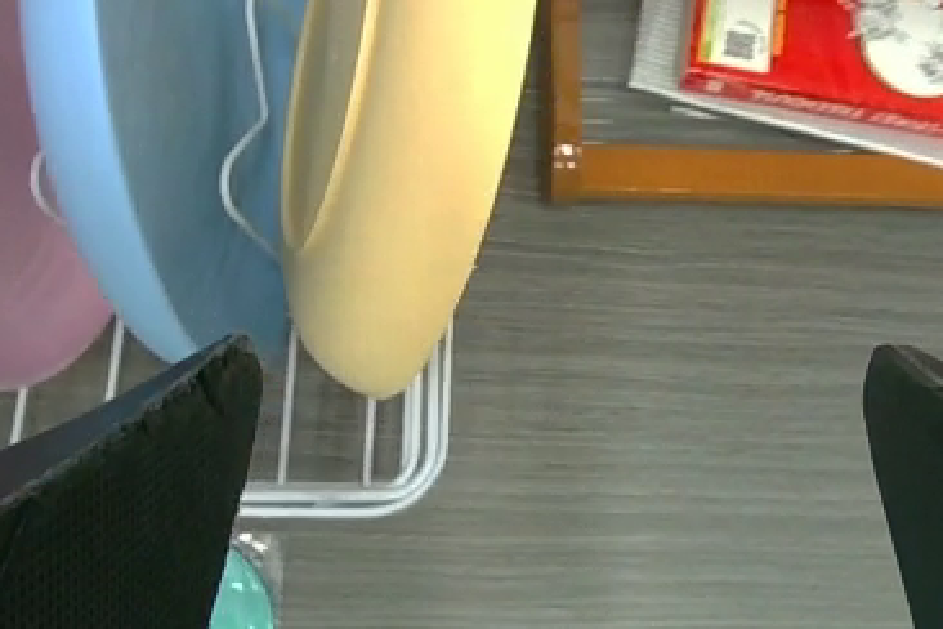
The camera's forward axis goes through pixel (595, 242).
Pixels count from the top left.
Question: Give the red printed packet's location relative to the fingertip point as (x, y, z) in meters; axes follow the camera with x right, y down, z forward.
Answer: [0.137, -0.111, 0.270]

